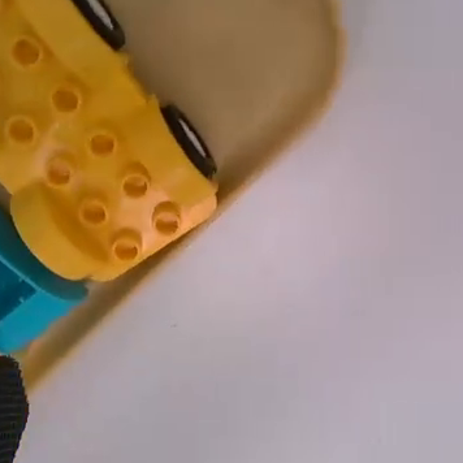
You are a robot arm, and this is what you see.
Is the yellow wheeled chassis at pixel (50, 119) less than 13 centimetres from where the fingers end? Yes
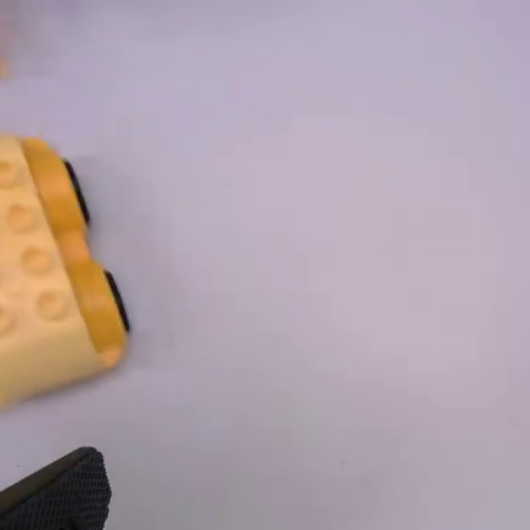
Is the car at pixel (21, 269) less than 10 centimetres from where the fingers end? No
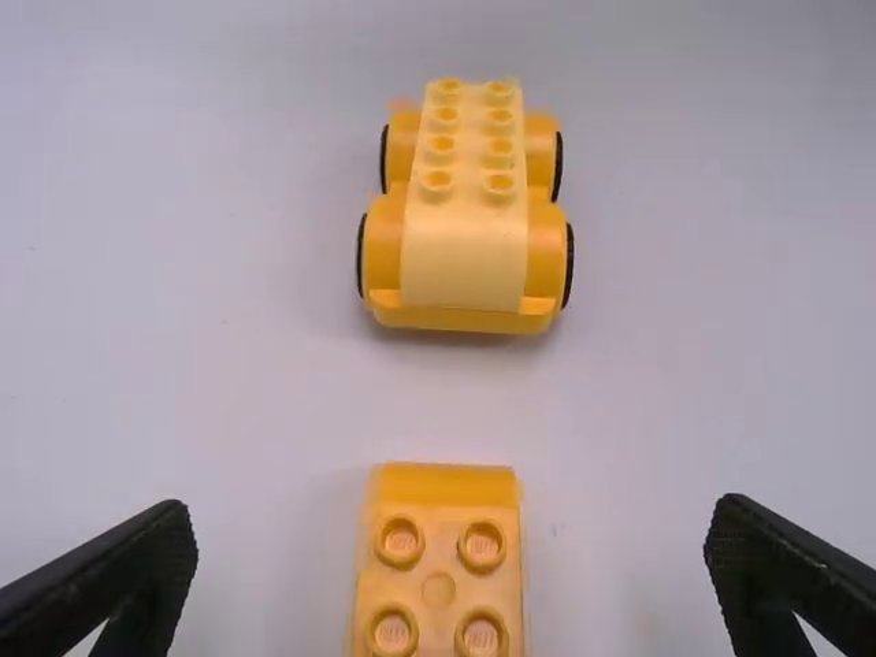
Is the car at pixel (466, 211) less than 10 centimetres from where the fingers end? Yes
